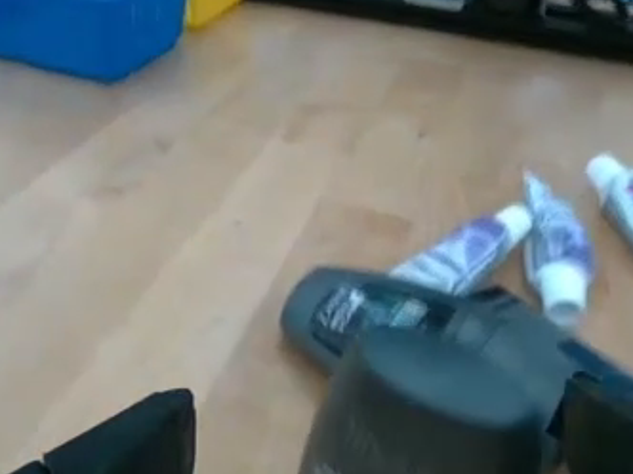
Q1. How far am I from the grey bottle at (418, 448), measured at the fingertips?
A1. 2.4 cm.

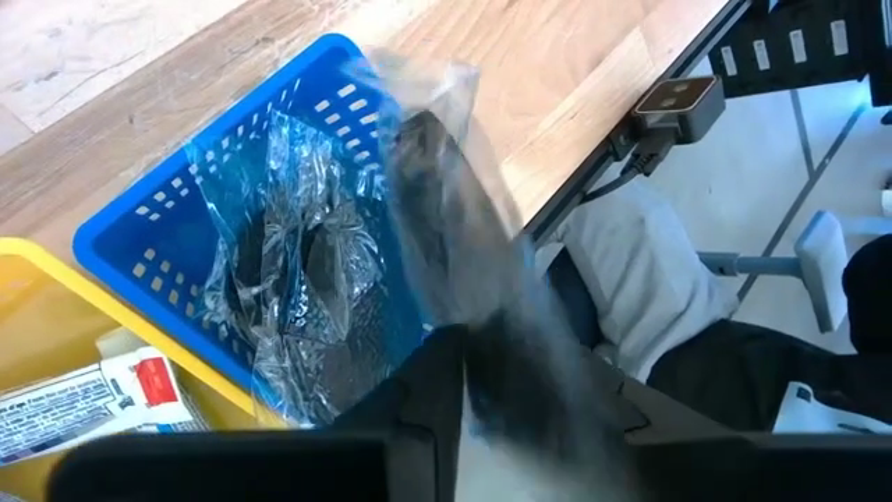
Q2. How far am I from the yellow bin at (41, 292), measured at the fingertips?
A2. 17.5 cm.

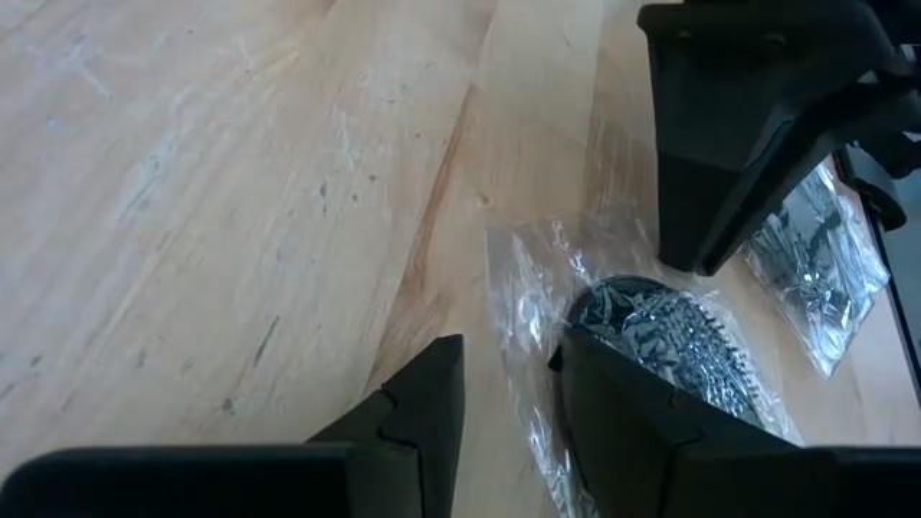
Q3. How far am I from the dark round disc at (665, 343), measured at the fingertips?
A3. 5.4 cm.

